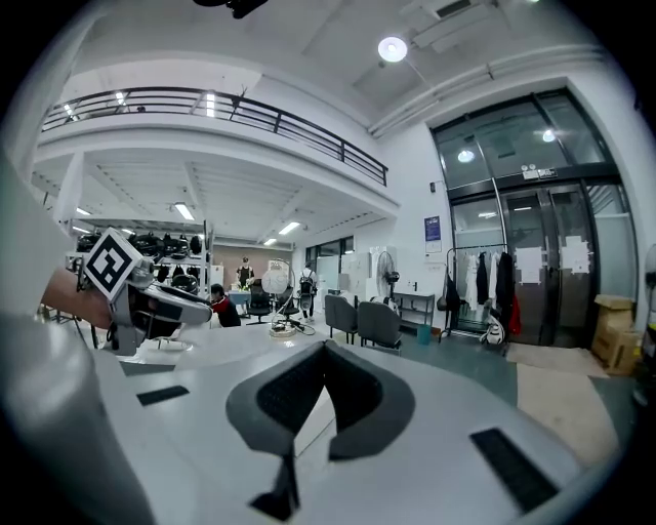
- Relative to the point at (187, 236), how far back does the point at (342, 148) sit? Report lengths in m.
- 0.74m
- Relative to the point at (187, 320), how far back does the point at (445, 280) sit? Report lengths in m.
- 2.10m
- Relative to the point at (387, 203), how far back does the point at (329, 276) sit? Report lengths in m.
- 2.30m
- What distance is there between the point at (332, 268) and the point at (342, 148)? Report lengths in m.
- 3.45m
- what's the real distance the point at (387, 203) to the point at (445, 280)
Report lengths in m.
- 1.80m
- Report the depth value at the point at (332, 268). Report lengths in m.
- 5.09m
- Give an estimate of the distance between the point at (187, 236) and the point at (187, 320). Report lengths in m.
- 2.45m
